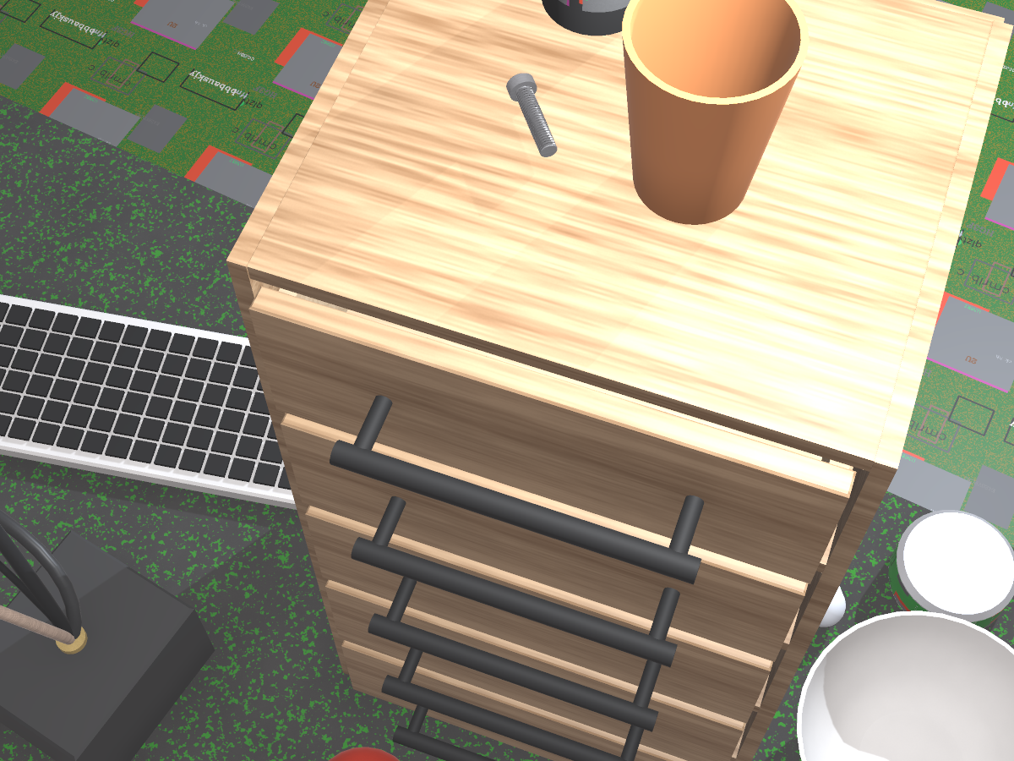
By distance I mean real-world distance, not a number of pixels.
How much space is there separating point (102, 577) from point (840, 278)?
1.930 feet

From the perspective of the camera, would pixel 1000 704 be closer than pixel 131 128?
Yes

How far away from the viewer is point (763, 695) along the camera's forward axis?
838mm

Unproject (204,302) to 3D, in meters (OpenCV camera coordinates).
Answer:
(-0.242, -0.062, 1.216)

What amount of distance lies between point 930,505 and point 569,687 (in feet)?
4.162

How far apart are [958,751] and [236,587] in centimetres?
51.5

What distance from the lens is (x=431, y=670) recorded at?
3.159ft

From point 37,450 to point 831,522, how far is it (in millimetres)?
715

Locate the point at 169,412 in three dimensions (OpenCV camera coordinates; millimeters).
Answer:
(-255, 24, 1151)

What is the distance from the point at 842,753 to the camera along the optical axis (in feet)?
3.376

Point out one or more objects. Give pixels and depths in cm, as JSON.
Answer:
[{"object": "can", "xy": [953, 567], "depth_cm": 106.5}, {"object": "keyboard", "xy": [137, 402], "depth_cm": 115.2}]

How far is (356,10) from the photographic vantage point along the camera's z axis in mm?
2370

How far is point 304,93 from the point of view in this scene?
228.8cm

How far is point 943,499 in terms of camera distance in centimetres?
195.6

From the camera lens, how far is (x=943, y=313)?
2095mm

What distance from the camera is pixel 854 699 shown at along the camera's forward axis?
1042 millimetres

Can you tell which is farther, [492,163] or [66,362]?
[66,362]
